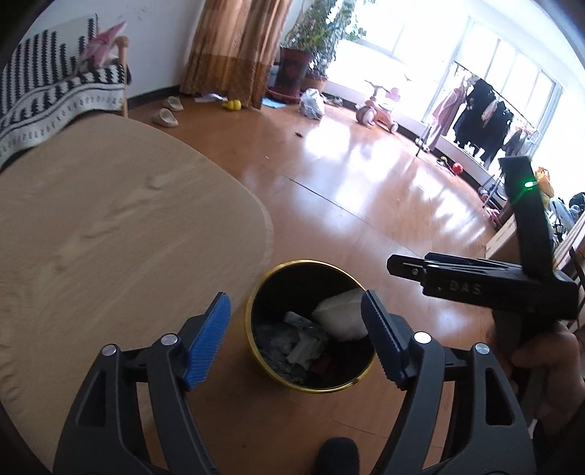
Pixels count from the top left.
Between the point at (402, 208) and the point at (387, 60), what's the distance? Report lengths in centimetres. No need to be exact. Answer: 228 centimetres
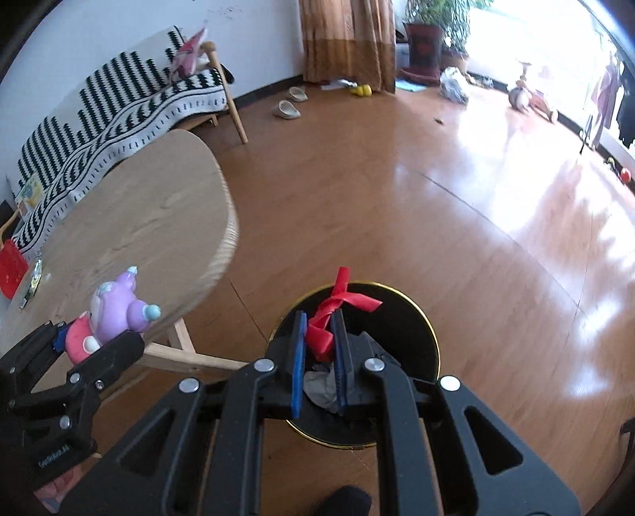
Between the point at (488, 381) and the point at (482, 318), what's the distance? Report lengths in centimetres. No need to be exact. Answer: 17 centimetres
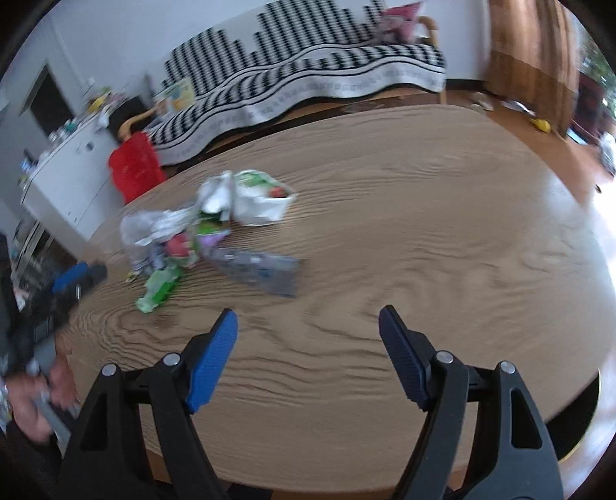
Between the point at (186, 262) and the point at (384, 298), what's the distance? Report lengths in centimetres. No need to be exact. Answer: 22 centimetres
